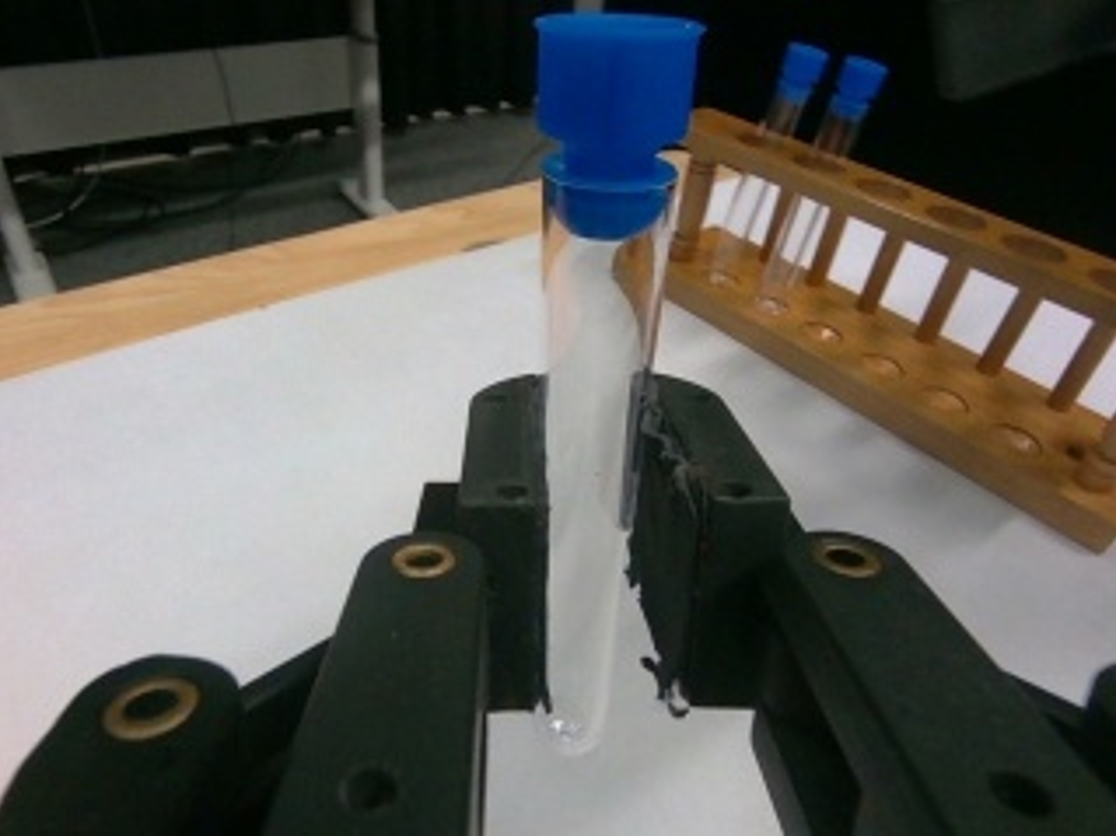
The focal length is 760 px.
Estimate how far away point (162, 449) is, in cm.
28.2
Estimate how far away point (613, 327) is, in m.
0.075
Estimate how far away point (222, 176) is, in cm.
196.3
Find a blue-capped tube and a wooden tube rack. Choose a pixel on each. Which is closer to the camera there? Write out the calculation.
Blue-capped tube: pixel (617, 57), depth ≈ 6.1 cm
Wooden tube rack: pixel (1075, 463), depth ≈ 28.9 cm
Compare the depths: 6.1 < 28.9
Closer: blue-capped tube
